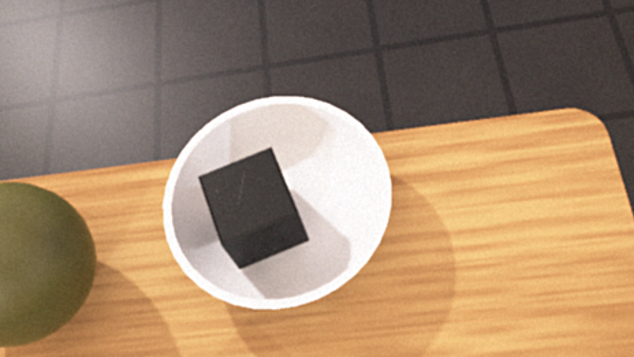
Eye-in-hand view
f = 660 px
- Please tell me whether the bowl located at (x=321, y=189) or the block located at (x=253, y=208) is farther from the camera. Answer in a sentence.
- Of the bowl located at (x=321, y=189) and the block located at (x=253, y=208), the one farther from the camera is the bowl.
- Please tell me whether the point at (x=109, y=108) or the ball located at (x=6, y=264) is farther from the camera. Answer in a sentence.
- Of the point at (x=109, y=108) and the ball located at (x=6, y=264), the one farther from the camera is the point at (x=109, y=108).
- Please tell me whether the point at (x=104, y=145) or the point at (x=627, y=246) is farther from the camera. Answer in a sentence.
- Of the point at (x=104, y=145) and the point at (x=627, y=246), the one farther from the camera is the point at (x=104, y=145).
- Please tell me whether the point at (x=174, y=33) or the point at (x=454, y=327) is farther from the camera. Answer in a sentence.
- Of the point at (x=174, y=33) and the point at (x=454, y=327), the one farther from the camera is the point at (x=174, y=33).
